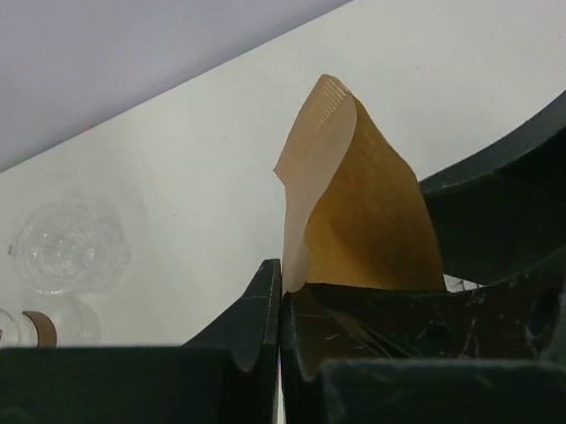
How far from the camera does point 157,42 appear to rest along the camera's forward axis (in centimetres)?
51.5

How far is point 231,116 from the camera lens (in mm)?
569

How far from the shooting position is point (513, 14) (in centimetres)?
55.3

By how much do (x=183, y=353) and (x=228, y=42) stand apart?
1.928 ft

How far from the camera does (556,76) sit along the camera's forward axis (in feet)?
1.719

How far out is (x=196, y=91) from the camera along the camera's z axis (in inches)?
23.04

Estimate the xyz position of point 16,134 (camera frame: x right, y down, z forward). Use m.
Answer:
(-0.348, -0.102, 0.548)

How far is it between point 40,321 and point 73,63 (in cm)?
29.0

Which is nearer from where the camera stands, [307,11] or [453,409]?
[453,409]

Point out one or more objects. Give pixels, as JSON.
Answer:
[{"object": "small glass beaker", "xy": [0, 328]}, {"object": "clear ribbed glass cone", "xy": [65, 244]}, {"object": "brown coffee filter", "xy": [359, 209]}]

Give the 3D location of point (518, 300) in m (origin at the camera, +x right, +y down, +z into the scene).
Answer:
(0.038, 0.014, 0.069)

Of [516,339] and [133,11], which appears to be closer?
[516,339]

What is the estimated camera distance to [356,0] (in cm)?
58.8

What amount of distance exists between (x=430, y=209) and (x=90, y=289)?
505 millimetres

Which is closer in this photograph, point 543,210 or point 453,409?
point 453,409

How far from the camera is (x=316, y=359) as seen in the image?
0.070 metres

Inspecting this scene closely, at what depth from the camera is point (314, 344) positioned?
0.078 m

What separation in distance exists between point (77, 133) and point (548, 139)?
24.46 inches
